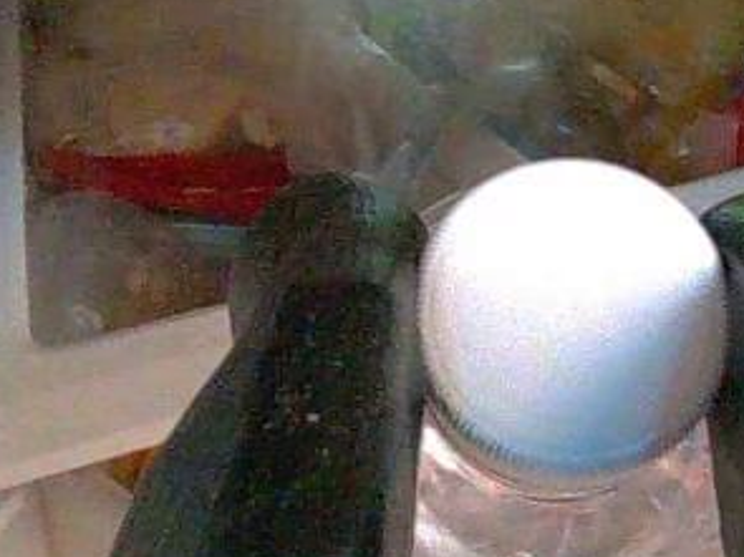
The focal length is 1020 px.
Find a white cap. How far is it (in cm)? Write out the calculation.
Pixel: (568, 275)
Edges: (556, 163), (591, 479)
Apparent size = sqrt((591 - 556)^2 + (479 - 163)^2) = 318 px
Physical size ≈ 2.8 cm
Distance from the camera = focal length * physical size / apparent size = 1020 * 2.8 / 318 = 9.0 cm
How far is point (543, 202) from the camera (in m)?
0.091
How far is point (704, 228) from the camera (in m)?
0.095
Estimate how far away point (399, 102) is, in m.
0.461
